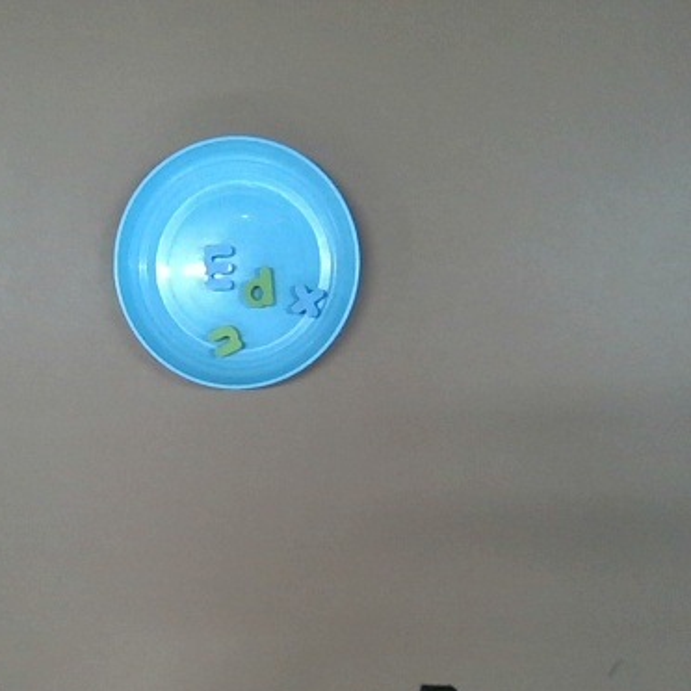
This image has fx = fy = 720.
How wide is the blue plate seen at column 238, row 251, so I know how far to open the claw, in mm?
In reality, the blue plate seen at column 238, row 251 is 197 mm wide.
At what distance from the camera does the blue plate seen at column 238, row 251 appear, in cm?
Measured from the camera, the blue plate seen at column 238, row 251 is 59.5 cm away.
